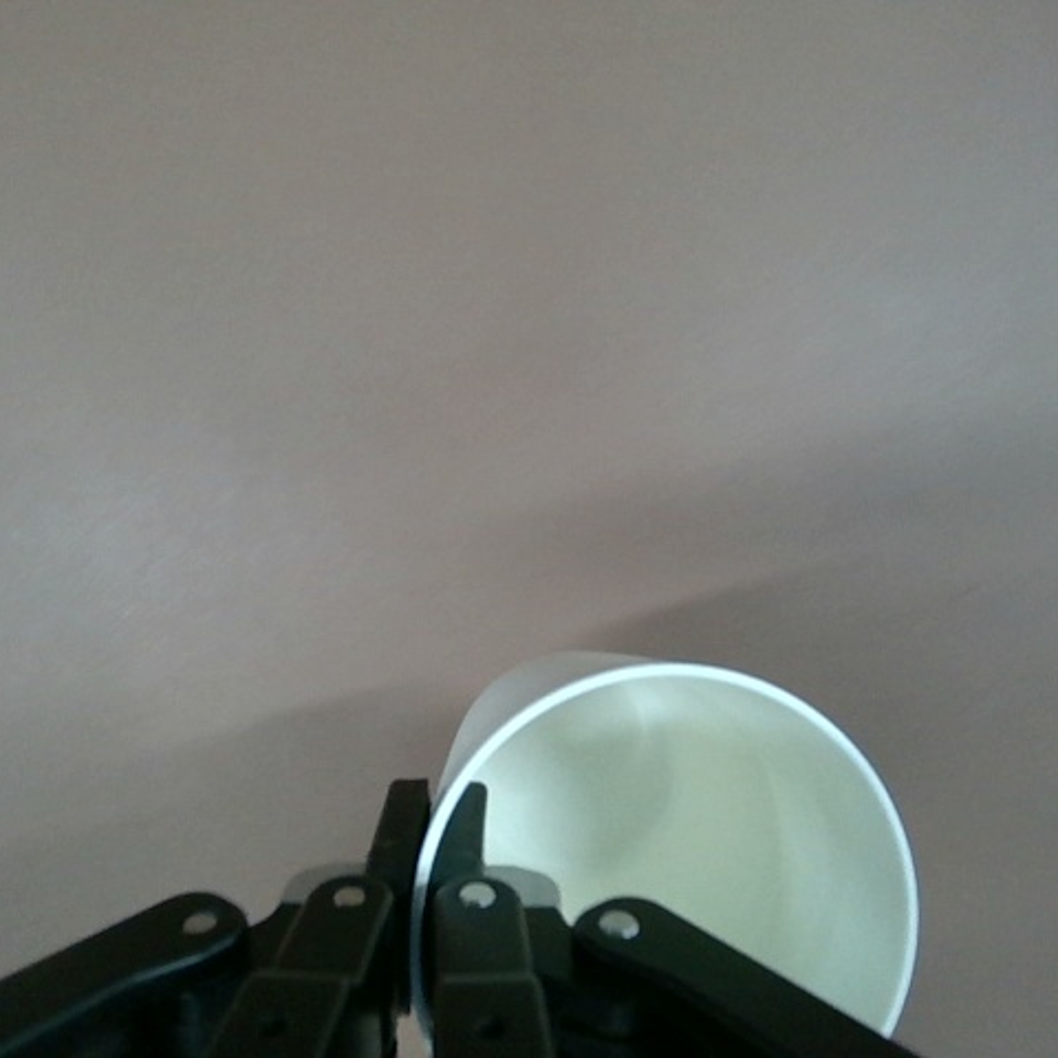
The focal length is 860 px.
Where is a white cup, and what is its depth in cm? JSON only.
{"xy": [688, 787], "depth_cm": 20.1}
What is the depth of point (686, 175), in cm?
29.2
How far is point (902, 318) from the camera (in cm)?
29.6
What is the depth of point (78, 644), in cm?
28.4
